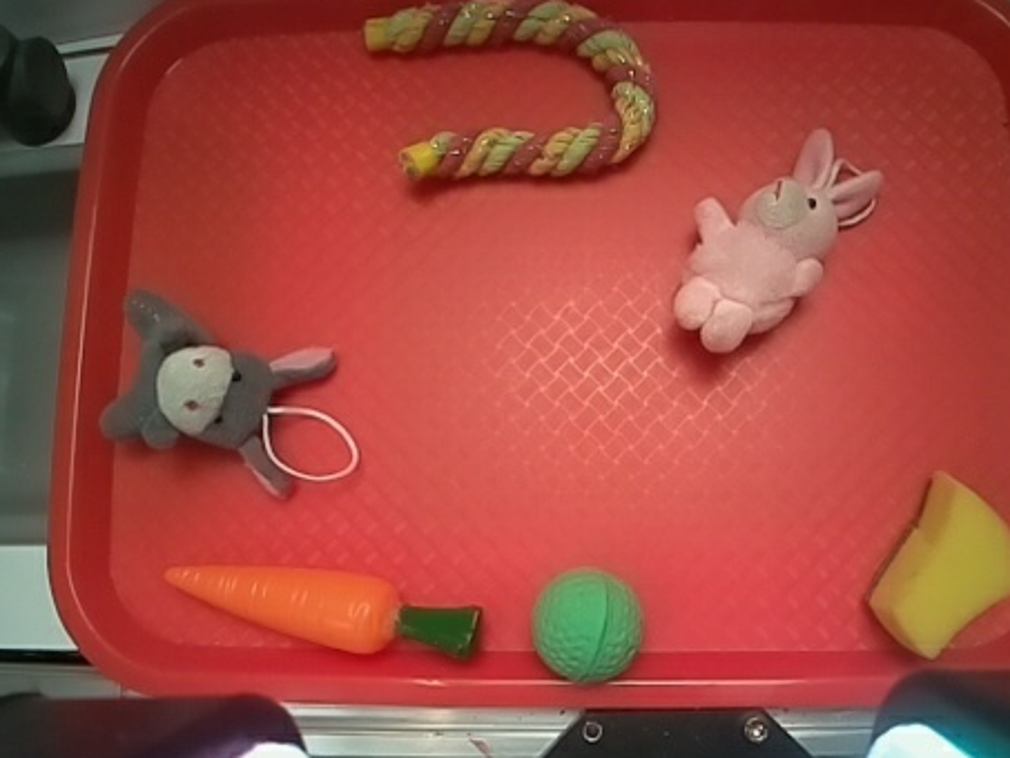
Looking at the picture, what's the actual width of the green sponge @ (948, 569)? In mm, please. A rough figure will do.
about 39 mm
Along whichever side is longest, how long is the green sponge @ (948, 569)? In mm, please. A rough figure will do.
about 58 mm
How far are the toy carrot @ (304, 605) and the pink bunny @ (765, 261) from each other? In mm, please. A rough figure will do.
about 209 mm
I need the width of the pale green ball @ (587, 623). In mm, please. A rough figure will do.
about 37 mm
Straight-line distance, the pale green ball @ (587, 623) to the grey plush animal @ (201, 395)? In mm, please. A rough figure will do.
about 164 mm
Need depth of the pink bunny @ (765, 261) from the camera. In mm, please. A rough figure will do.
about 260 mm
